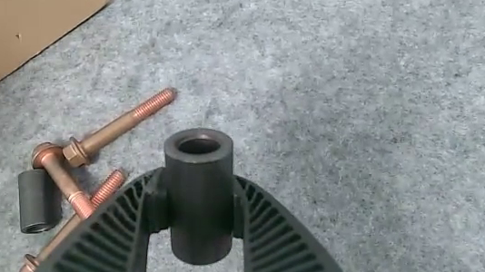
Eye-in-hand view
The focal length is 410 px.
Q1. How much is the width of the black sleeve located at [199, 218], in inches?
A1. Roughly 0.8 in.

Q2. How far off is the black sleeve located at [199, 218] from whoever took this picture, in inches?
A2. I'd say 4.7 in.

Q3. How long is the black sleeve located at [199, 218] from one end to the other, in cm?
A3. 4.2 cm.

